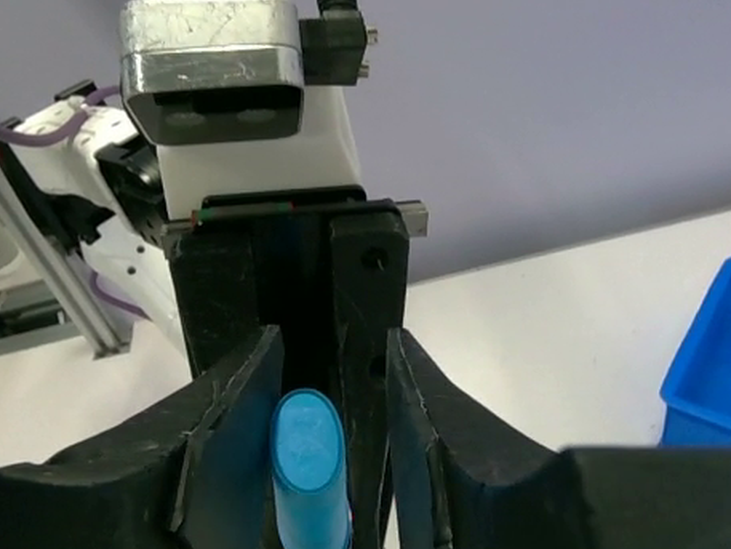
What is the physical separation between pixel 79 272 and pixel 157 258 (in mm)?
314

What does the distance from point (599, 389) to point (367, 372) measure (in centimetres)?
50.9

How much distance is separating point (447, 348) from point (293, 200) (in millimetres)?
543

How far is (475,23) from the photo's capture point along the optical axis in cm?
63.9

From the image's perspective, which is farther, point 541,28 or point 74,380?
point 74,380

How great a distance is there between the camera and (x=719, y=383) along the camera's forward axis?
60.1cm

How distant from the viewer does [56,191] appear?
464 mm

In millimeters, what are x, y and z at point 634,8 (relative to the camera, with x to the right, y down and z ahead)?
(283, -280, 654)

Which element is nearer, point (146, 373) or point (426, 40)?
point (426, 40)

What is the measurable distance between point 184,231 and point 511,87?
0.587 meters

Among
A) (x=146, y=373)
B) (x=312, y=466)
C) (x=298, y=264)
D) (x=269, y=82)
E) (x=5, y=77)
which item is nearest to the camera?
(x=312, y=466)

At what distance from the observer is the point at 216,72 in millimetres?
141

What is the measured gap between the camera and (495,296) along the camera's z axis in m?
0.753

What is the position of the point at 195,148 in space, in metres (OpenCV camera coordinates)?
(-0.048, -0.036, 0.177)

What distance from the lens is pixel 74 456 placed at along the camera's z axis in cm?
7.4

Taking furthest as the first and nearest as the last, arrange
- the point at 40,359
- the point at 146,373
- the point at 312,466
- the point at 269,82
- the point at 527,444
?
the point at 40,359 → the point at 146,373 → the point at 269,82 → the point at 312,466 → the point at 527,444

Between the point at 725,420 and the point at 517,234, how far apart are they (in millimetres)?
382

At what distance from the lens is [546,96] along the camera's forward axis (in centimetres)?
70.4

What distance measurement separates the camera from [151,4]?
5.54 inches

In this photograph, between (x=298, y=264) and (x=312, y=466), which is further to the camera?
(x=298, y=264)

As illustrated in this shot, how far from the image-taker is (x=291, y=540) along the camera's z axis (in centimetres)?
13.5

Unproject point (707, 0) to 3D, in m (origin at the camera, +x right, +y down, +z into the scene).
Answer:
(0.364, -0.291, 0.660)

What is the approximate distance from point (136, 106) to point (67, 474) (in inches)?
4.14
